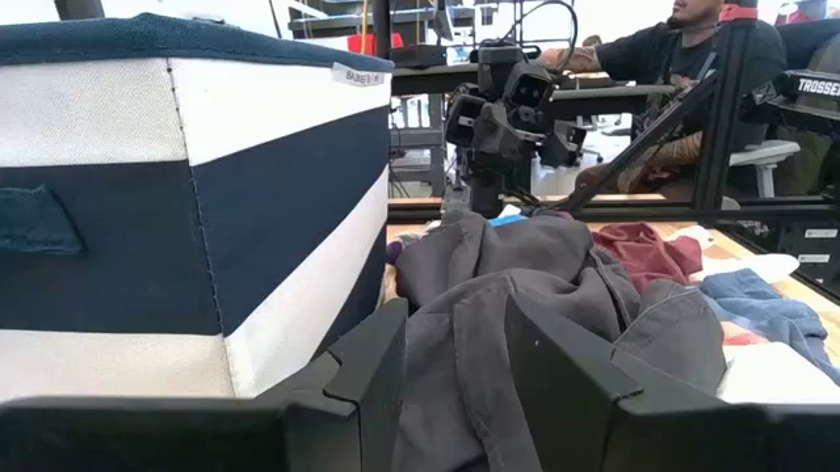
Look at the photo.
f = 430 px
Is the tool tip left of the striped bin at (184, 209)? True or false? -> False
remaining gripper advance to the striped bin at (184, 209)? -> About 1.3 in along the axis.
